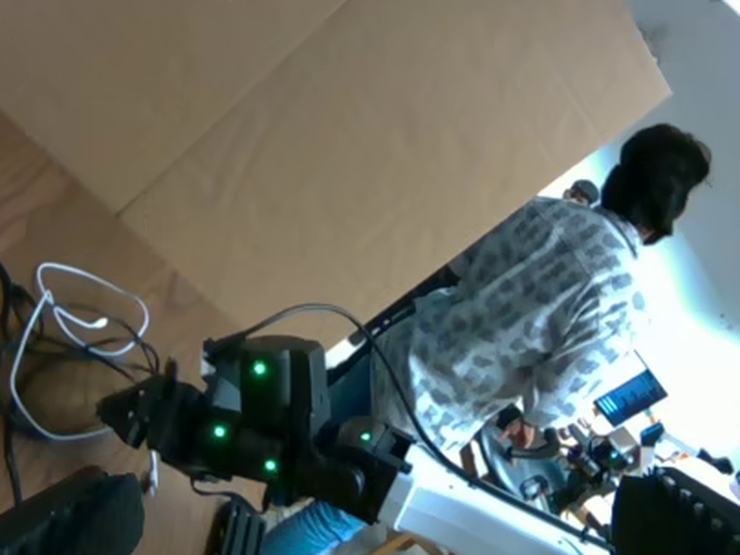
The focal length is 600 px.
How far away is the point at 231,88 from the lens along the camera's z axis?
0.857 m

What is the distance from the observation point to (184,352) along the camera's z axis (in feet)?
2.847

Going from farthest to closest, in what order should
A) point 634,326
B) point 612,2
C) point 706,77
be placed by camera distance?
point 706,77
point 634,326
point 612,2

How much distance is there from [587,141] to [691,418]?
153.77 inches

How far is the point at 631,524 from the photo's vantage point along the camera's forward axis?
0.325ft

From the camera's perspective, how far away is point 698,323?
149.88 inches

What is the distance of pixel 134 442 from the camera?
526 millimetres

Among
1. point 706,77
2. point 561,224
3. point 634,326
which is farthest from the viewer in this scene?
point 706,77

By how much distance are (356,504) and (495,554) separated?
4.56 inches

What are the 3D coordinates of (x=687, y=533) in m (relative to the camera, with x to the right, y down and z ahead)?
(0.044, 0.035, 0.080)

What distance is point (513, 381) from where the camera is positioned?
4.239 feet

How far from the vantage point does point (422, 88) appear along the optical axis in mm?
864

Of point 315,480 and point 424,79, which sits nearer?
point 315,480

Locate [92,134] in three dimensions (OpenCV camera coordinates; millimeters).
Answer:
(-407, -210, 883)

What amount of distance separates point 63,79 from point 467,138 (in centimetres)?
58.6

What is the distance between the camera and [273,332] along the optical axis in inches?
41.15

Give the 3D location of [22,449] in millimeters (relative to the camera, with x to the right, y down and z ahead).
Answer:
(-334, 166, 572)

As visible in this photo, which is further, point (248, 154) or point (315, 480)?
point (248, 154)

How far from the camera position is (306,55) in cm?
84.0

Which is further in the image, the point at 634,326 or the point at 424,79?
the point at 634,326

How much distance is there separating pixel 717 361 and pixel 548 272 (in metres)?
3.354

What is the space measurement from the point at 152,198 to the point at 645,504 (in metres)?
0.931

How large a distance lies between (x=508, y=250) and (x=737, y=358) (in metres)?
3.406
